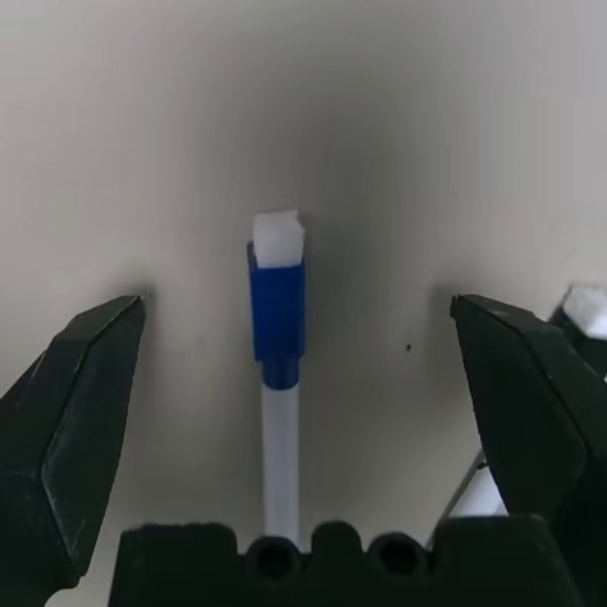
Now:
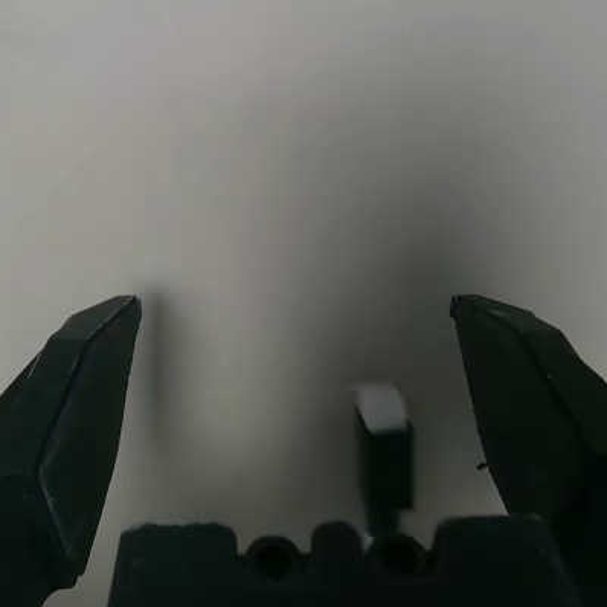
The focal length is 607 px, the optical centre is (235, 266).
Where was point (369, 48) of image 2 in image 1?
out of view
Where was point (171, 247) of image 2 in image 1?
[480, 84]
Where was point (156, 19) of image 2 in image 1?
out of view
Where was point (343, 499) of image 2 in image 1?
hidden
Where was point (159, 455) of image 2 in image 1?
[349, 303]
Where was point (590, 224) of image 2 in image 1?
out of view
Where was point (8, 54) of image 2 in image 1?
out of view
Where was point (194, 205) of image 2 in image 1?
[529, 43]
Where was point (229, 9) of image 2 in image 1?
out of view
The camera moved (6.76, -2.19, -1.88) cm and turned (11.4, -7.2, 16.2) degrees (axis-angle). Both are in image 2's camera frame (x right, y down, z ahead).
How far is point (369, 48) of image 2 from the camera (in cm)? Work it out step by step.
Same point in image 1: out of view, so can't triangulate
Depth by eye ≈ 12.5 cm
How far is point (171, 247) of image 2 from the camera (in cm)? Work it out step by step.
Same point in image 1: (480, 84)
Lens distortion: small
Corrected for the turn = (480, 84) rotated by (-11.4, 7.2, -16.2) degrees = (512, 131)
Disparity in x = 512 − 171 = 341 px
Pixels from centre = 512 − 235 = 277 px
Depth = (focal length × move right − pixels from centre × move ahead) / disparity = (607 × 6.76 − 277 × (-1.88)) / 341 = (4103.32 − (-520.76)) / 341 = 4624.08 / 341 = 13.6 cm
